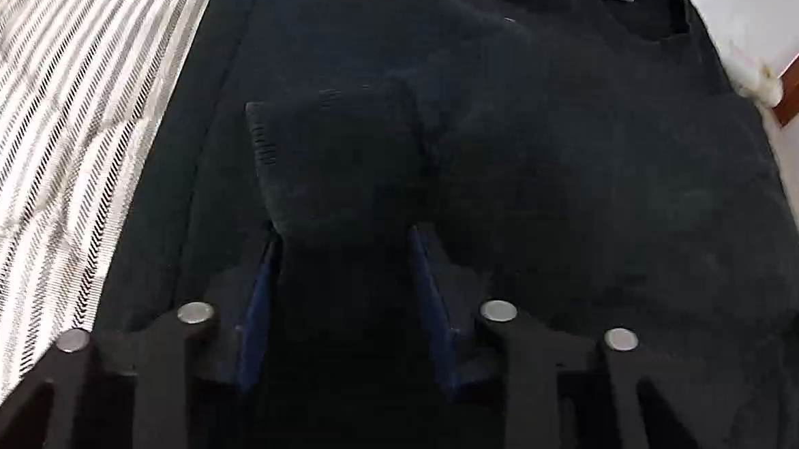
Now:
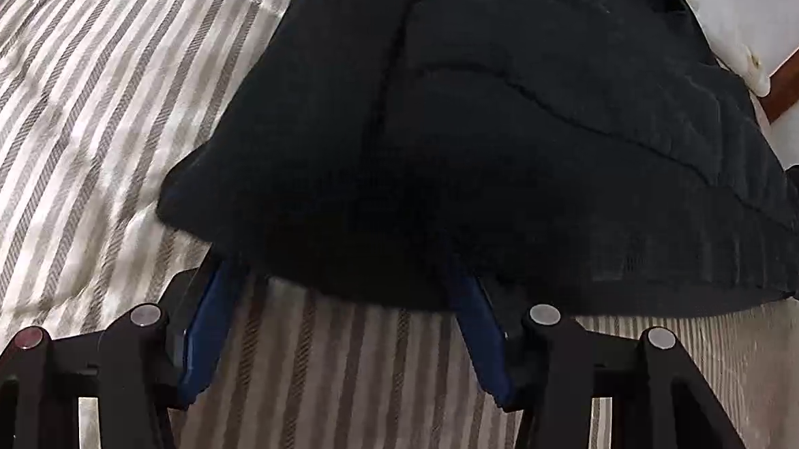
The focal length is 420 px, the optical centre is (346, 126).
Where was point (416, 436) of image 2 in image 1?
out of view
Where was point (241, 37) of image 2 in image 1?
hidden
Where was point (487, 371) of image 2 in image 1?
on the gripper
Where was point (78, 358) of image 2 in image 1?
on the gripper
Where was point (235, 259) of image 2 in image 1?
on the gripper
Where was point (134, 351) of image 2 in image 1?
on the gripper
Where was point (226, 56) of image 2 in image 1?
hidden
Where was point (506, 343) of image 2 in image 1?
on the gripper
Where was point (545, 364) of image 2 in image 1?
on the gripper
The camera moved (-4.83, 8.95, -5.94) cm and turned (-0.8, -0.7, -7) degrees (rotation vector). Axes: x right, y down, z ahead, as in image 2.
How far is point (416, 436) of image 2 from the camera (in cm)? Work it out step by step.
Match in image 1: out of view, so can't triangulate
Depth by eye ≈ 10.1 cm
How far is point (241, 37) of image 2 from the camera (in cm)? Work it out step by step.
Match in image 1: hidden, so can't triangulate
Depth by eye ≈ 16.2 cm
